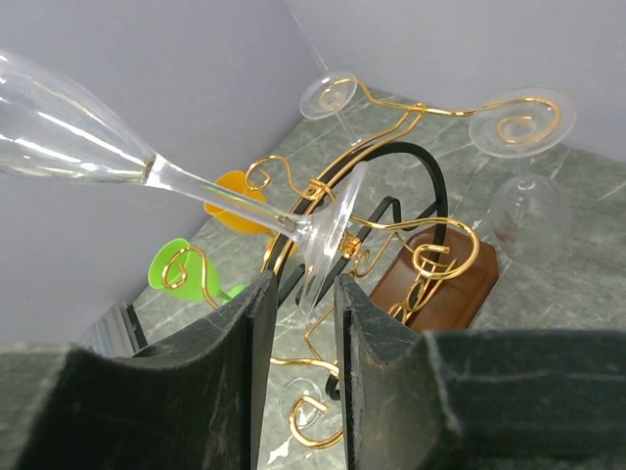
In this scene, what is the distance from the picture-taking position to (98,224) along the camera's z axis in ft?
2.554

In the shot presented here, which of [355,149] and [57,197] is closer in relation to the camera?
[355,149]

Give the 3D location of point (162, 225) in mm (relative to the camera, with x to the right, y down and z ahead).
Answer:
(-353, -15, 859)

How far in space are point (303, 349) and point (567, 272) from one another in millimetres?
367

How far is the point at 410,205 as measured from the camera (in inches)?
24.39

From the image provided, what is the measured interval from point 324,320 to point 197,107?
0.506 metres

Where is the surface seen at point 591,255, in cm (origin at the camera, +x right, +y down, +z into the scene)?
(32.2, 2.7, 45.3)

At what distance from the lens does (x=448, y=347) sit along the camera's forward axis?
1.46 inches

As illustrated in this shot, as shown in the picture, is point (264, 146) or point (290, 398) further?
point (264, 146)

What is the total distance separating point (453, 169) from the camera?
2.008ft

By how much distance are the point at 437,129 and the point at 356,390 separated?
2.166ft

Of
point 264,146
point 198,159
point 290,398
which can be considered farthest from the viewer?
point 264,146

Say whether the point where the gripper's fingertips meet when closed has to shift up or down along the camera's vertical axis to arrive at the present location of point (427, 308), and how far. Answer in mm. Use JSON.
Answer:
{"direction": "down", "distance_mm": 83}

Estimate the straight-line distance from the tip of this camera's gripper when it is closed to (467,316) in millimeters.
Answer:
387

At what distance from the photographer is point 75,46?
0.627 meters

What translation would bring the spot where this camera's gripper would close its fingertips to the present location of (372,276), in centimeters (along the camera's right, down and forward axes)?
(8.2, 5.1, 43.7)

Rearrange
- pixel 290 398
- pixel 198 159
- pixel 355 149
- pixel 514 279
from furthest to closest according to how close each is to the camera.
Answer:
pixel 198 159
pixel 290 398
pixel 514 279
pixel 355 149

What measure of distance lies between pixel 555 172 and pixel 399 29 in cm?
32.1

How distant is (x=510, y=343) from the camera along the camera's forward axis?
0.115 ft

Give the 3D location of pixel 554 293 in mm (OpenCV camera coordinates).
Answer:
(277, 72, 451)

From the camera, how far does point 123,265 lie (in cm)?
85.0

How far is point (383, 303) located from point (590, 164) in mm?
333

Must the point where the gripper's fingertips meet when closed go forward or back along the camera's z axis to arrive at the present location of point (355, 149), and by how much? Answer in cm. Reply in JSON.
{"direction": "forward", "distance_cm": 18.1}

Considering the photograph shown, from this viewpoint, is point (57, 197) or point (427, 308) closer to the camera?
point (427, 308)

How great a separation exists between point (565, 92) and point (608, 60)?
73mm

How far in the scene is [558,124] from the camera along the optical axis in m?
0.264

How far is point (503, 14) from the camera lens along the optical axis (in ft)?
1.464
